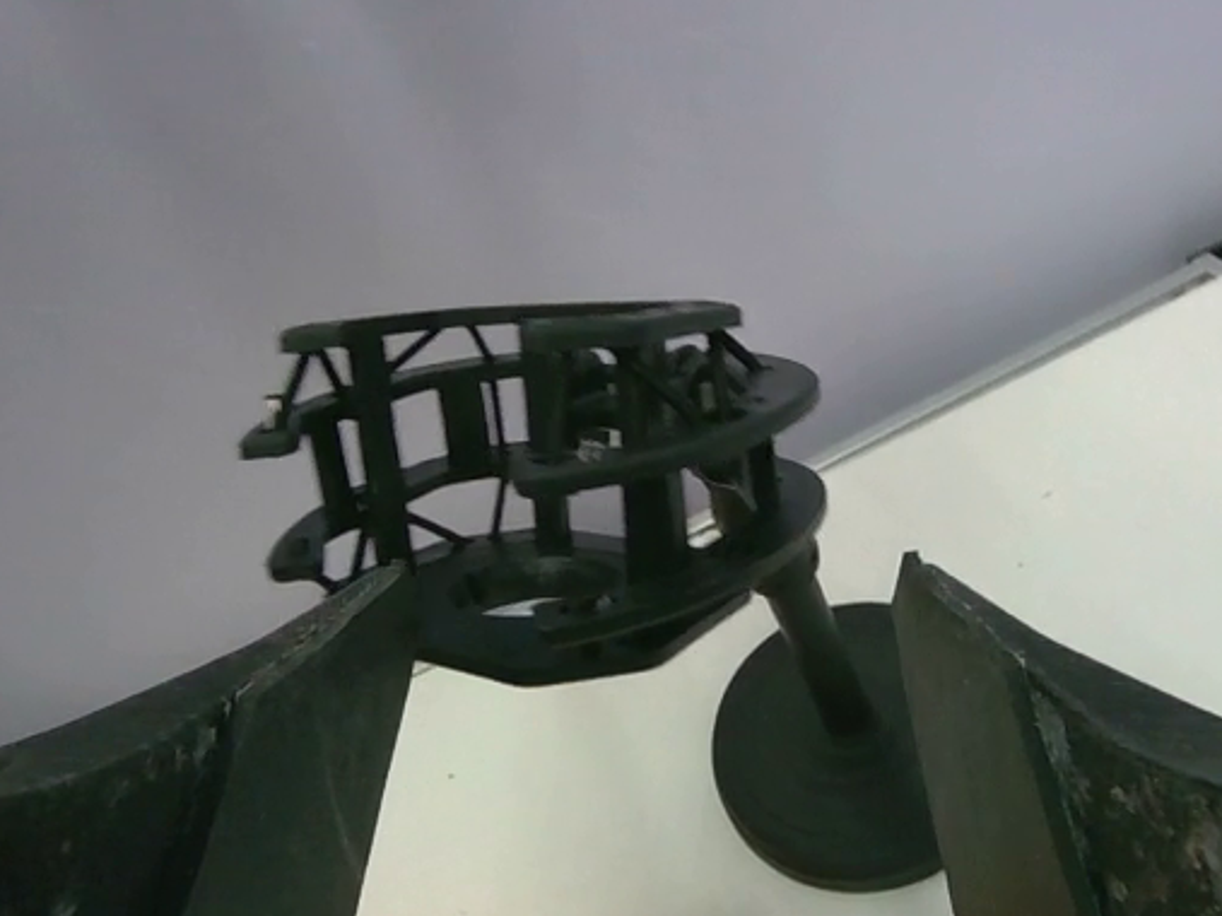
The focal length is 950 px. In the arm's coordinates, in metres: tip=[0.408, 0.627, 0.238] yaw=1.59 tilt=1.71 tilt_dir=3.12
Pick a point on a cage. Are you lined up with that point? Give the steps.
Cage: at (543, 485)
Going straight down, the gripper lands at: (663, 606)
Offset right in the image: about -0.012 m
Offset up in the image: about 0.009 m
Image right, in the arm's axes = (cos(yaw), sin(yaw)) = (cos(1.59), sin(1.59)) = (-0.019, 1.000)
Image up, in the arm's axes = (-sin(yaw), cos(yaw)) = (-1.000, -0.019)
Move = offset right * image right + offset up * image up = -0.012 * (-0.019, 1.000) + 0.009 * (-1.000, -0.019) = (-0.009, -0.012) m
Goal = tip + move = (0.408, 0.627) + (-0.009, -0.012) = (0.399, 0.615) m
Length of the move = sqrt((-0.009)^2 + (-0.012)^2) = 0.015 m
Lined up (within 0.02 m)? 0.015 < 0.02, so yes
